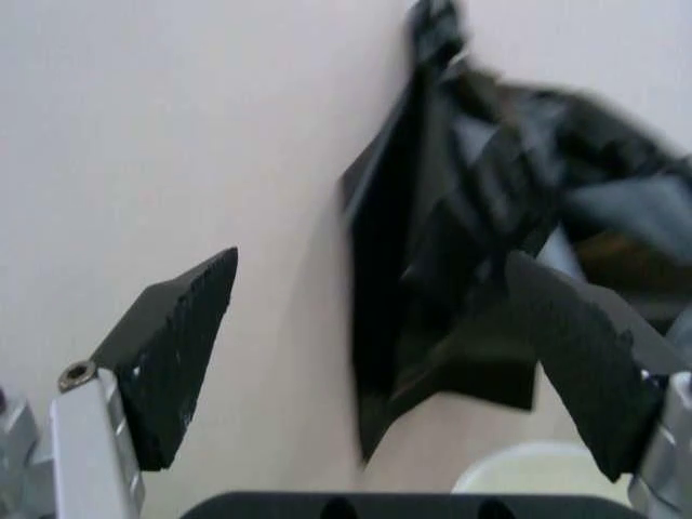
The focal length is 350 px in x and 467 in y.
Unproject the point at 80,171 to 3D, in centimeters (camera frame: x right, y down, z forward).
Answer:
(-30.6, -7.7, 39.3)

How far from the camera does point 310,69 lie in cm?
41.1

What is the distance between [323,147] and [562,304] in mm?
372

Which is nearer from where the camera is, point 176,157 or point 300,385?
point 176,157

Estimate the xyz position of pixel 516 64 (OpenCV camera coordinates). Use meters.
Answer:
(0.214, -0.187, 0.440)

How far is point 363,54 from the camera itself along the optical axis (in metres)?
0.417

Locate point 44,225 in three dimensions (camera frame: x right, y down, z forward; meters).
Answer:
(-0.353, -0.031, 0.400)

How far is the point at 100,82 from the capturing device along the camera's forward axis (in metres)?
0.377

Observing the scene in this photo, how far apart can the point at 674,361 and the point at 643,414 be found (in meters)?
0.011

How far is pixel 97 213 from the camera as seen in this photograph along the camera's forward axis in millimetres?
407

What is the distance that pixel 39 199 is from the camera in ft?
1.288

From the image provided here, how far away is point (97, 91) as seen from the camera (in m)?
0.378

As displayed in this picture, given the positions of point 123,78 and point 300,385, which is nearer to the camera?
point 123,78

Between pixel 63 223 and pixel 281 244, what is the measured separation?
25.5 centimetres

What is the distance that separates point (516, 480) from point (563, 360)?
330 millimetres

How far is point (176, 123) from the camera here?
40.0 cm

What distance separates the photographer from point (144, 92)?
38.7 cm

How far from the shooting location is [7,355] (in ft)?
1.317

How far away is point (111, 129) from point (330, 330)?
1.061 ft

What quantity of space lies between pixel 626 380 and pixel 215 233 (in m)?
0.429
